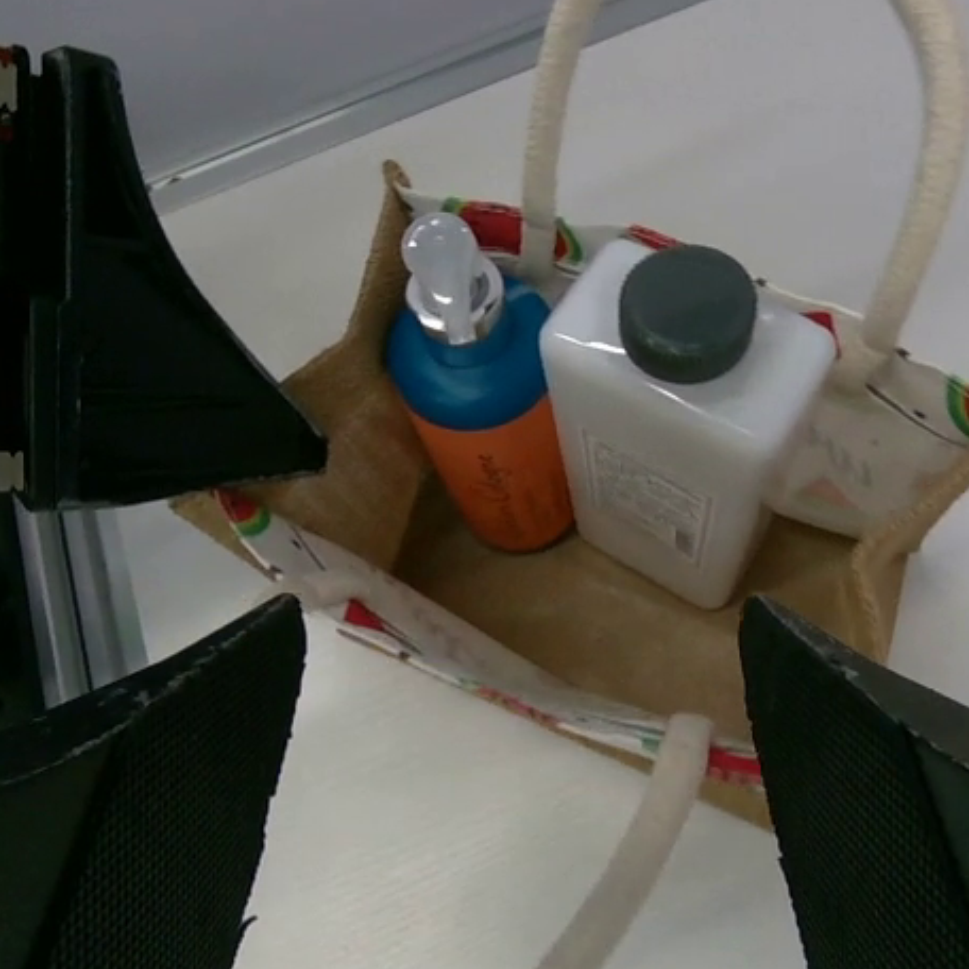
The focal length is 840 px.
Straight-line range from the fingertips to the canvas bag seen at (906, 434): 0.16 metres.
From the fingertips, the distance to the white bottle seen at (683, 377) comes to 0.09 metres.
With respect to the gripper tips, the lateral displacement of the blue-capped bottle seen at (466, 370) is 0.02 metres left.
Measured left/right from the fingertips, the dark cap sits 0.04 metres right.
